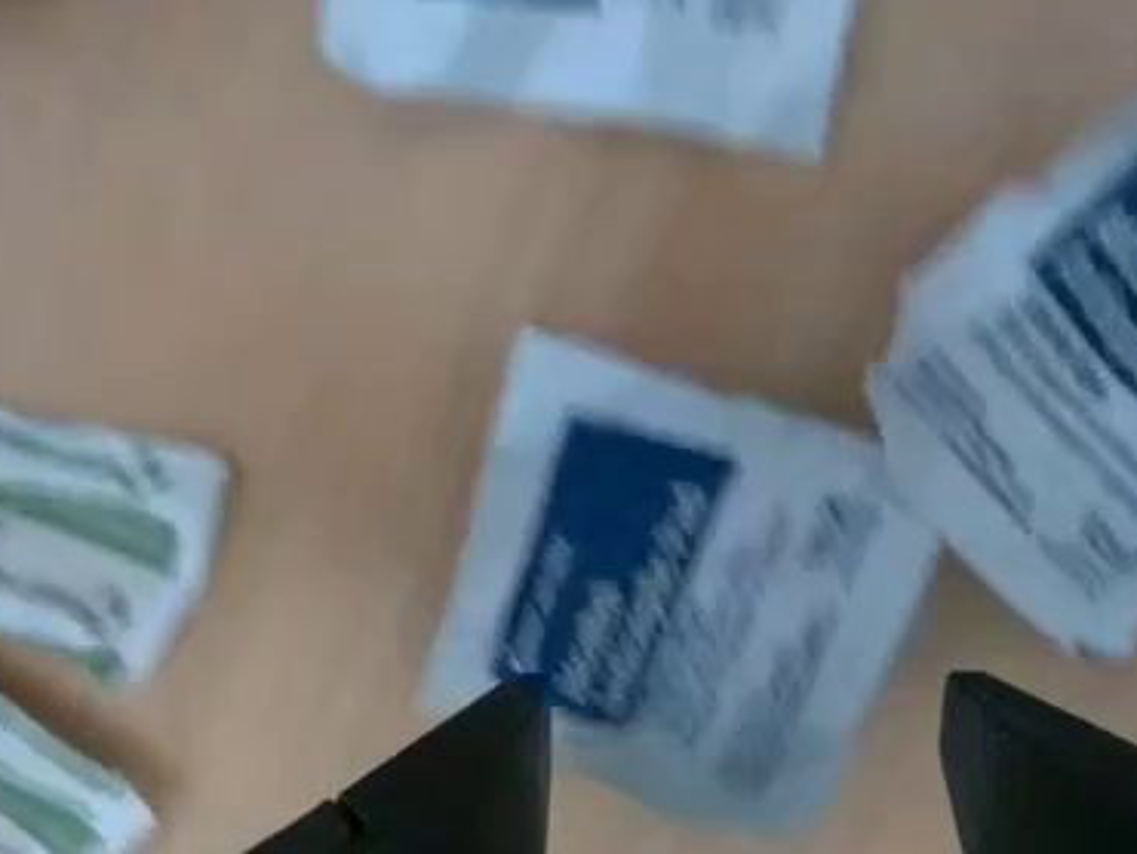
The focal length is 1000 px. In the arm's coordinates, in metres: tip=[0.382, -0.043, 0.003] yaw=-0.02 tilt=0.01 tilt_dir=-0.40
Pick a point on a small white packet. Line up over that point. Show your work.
Small white packet: pixel (692, 50)
Going straight down, the gripper lands at: (738, 684)
Offset right in the image ≈ -0.005 m
Offset up in the image ≈ 0.066 m
Image right, in the arm's axes = (cos(yaw), sin(yaw)) = (cos(-0.02), sin(-0.02)) = (1.000, -0.020)
Image up, in the arm's axes = (-sin(yaw), cos(yaw)) = (0.020, 1.000)
Move = offset right × image right + offset up × image up = -0.005 × (1.000, -0.020) + 0.066 × (0.020, 1.000) = (-0.004, 0.066) m
Goal = tip + move = (0.382, -0.043) + (-0.004, 0.066) = (0.378, 0.023) m
Length of the move = √((-0.004)² + 0.066²) = 0.066 m
Lined up already (within 0.02 m)? 0.066 ≥ 0.02, so no
